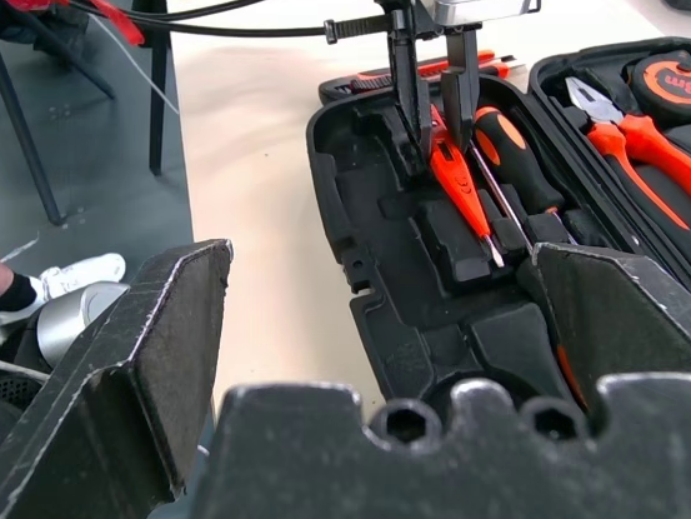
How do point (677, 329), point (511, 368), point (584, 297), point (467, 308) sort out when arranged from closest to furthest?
point (677, 329), point (584, 297), point (511, 368), point (467, 308)

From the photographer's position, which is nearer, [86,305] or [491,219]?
[491,219]

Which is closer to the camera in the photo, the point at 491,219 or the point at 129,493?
the point at 129,493

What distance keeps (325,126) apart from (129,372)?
0.266 metres

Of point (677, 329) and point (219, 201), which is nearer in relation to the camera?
point (677, 329)

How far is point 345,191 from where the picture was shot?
11.61 inches

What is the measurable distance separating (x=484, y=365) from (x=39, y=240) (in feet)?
4.167

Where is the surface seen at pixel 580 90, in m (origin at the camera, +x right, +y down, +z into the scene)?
(0.154, -0.110, 0.316)

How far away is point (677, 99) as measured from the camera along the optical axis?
11.82 inches

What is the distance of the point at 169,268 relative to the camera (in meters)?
0.075

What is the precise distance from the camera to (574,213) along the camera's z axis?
0.854ft

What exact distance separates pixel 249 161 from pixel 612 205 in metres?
0.219

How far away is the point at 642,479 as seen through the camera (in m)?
0.043

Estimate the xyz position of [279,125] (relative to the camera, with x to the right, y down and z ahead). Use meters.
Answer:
(-0.046, -0.094, 0.345)

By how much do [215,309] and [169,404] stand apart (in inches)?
1.08

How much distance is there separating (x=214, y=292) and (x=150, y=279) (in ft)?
0.068

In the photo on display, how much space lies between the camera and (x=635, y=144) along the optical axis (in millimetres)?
286

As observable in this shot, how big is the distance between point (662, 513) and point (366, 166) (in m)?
0.279

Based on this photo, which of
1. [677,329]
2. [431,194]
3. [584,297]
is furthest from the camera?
[431,194]

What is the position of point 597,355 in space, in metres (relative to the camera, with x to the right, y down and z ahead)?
(0.041, 0.016, 0.080)

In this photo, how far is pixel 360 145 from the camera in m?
0.317

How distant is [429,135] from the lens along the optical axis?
10.77 inches

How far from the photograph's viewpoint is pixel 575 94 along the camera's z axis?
12.38 inches
